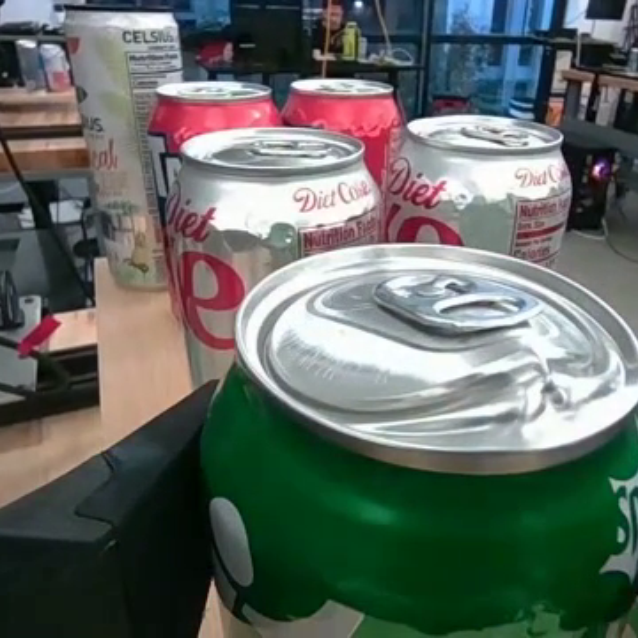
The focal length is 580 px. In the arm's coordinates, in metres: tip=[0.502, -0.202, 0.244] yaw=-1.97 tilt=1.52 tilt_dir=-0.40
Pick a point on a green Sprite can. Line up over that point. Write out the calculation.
Green Sprite can: pixel (433, 466)
Going straight down, the gripper lands at: (428, 409)
Gap right in the picture ~ -0.005 m
Gap up in the picture ~ -0.044 m
Picture right, in the arm's axes = (cos(yaw), sin(yaw)) = (cos(-1.97), sin(-1.97)) = (-0.389, -0.921)
Picture up, in the arm's axes = (-sin(yaw), cos(yaw)) = (0.921, -0.389)
Move = gap right * picture right + gap up * picture up = -0.005 * (-0.389, -0.921) + (-0.044) * (0.921, -0.389) = (-0.039, 0.022) m
Goal = tip + move = (0.502, -0.202) + (-0.039, 0.022) = (0.463, -0.180) m
Length of the move = sqrt((-0.039)**2 + 0.022**2) = 0.045 m
Already lined up (within 0.02 m)? 0.045 >= 0.02, so no
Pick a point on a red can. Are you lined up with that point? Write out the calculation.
Red can: pixel (201, 107)
Going straight down, the gripper lands at: (428, 409)
Gap right in the picture ~ -0.090 m
Gap up in the picture ~ 0.180 m
Picture right, in the arm's axes = (cos(yaw), sin(yaw)) = (cos(-1.97), sin(-1.97)) = (-0.389, -0.921)
Picture up, in the arm's axes = (-sin(yaw), cos(yaw)) = (0.921, -0.389)
Move = gap right * picture right + gap up * picture up = -0.090 * (-0.389, -0.921) + 0.180 * (0.921, -0.389) = (0.201, 0.013) m
Goal = tip + move = (0.502, -0.202) + (0.201, 0.013) = (0.703, -0.189) m
Length of the move = sqrt(0.201**2 + 0.013**2) = 0.201 m
Lined up (within 0.02 m)? 0.201 >= 0.02, so no
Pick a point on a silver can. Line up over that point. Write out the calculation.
Silver can: pixel (479, 185)
Going straight down, the gripper lands at: (428, 409)
Gap right in the picture ~ 0.022 m
Gap up in the picture ~ 0.092 m
Picture right, in the arm's axes = (cos(yaw), sin(yaw)) = (cos(-1.97), sin(-1.97)) = (-0.389, -0.921)
Picture up, in the arm's axes = (-sin(yaw), cos(yaw)) = (0.921, -0.389)
Move = gap right * picture right + gap up * picture up = 0.022 * (-0.389, -0.921) + 0.092 * (0.921, -0.389) = (0.076, -0.056) m
Goal = tip + move = (0.502, -0.202) + (0.076, -0.056) = (0.578, -0.258) m
Length of the move = sqrt(0.076**2 + (-0.056)**2) = 0.094 m
Already lined up (within 0.02 m)? 0.094 >= 0.02, so no
